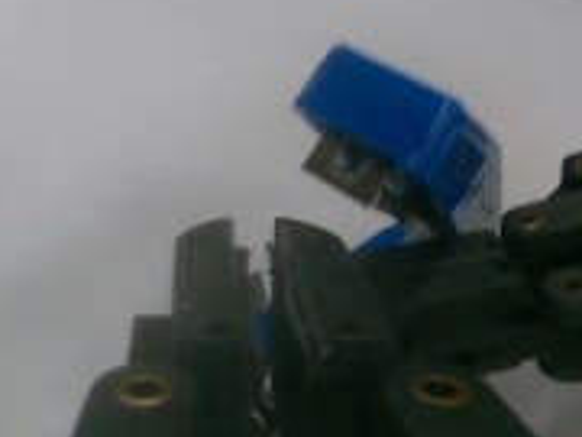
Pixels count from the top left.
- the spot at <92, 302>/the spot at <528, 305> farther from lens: The spot at <92, 302>
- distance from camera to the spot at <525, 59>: 38.1 centimeters
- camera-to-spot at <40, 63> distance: 25.3 centimeters
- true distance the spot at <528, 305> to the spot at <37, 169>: 15.2 centimeters
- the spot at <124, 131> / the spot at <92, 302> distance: 7.7 centimeters
